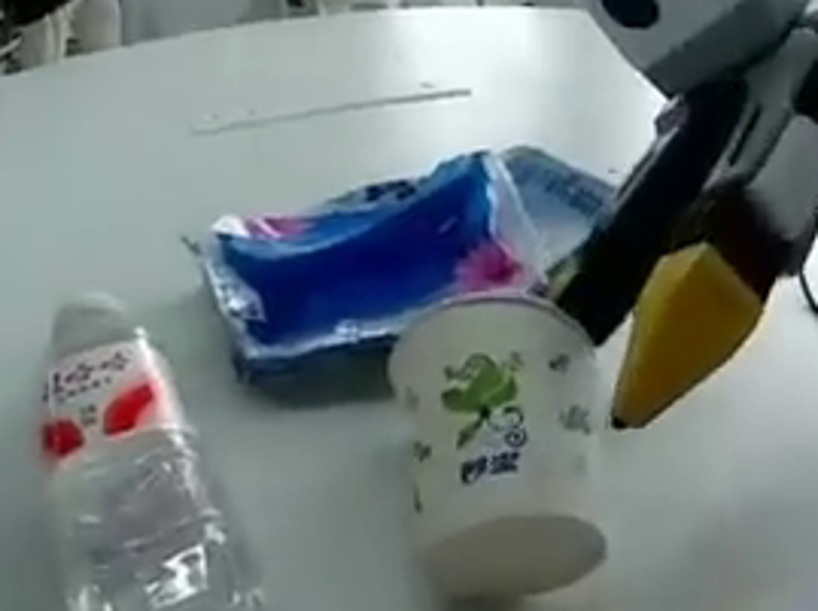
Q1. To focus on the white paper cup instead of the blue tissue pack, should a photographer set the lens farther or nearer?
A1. nearer

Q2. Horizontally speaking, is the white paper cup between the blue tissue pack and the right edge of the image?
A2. yes

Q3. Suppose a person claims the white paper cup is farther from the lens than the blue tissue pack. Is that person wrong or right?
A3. wrong

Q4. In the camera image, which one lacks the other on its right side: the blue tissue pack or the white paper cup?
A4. the white paper cup

